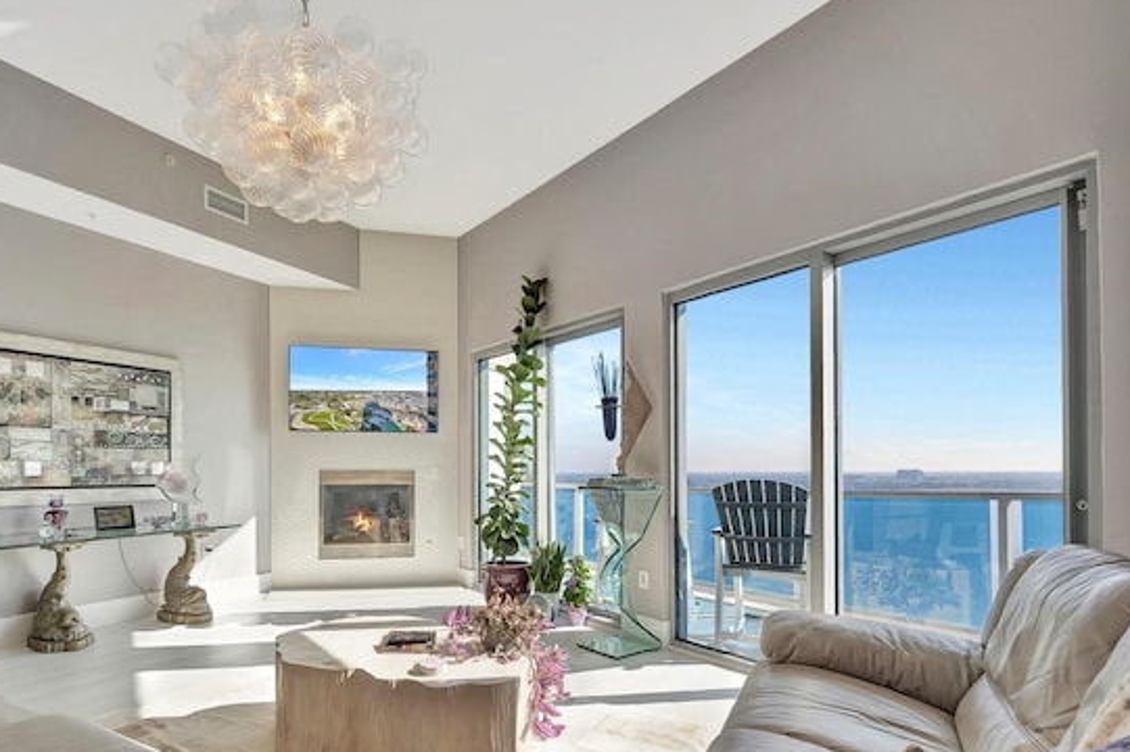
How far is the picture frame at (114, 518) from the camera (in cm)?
463.7
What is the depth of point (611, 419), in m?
4.746
